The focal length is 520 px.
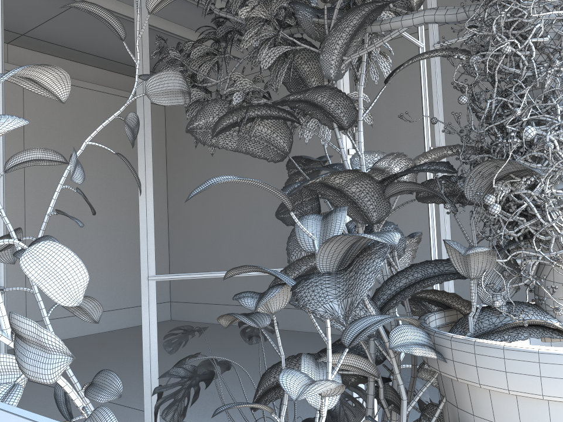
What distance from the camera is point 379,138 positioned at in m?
6.69

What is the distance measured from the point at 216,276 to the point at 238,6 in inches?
36.8

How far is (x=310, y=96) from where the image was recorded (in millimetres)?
1246

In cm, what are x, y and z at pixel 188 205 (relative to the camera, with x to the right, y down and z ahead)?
(-158, -8, 886)

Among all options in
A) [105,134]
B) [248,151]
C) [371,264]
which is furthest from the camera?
[105,134]

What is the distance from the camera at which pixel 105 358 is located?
6104mm

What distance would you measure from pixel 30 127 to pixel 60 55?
4.98ft

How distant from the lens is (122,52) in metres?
8.15

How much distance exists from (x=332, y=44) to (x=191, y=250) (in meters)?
7.77

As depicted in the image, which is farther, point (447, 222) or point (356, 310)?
point (447, 222)

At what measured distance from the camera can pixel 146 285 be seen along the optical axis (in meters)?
1.87

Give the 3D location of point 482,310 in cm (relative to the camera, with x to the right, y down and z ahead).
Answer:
(40, 20, 104)

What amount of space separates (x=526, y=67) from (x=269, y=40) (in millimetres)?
590

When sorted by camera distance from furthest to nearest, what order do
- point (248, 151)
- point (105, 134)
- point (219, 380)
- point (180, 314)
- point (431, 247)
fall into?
point (180, 314) → point (105, 134) → point (431, 247) → point (219, 380) → point (248, 151)

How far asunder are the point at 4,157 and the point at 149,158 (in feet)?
1.56

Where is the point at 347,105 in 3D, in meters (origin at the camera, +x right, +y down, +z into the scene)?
(0.16, -0.26, 1.29)

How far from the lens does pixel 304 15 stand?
139 centimetres

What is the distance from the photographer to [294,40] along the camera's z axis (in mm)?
1339

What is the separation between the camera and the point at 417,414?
376 cm

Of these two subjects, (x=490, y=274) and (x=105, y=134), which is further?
(x=105, y=134)

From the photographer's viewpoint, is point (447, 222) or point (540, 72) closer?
point (540, 72)

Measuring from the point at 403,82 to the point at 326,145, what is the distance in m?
5.35

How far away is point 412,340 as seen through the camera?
937 mm
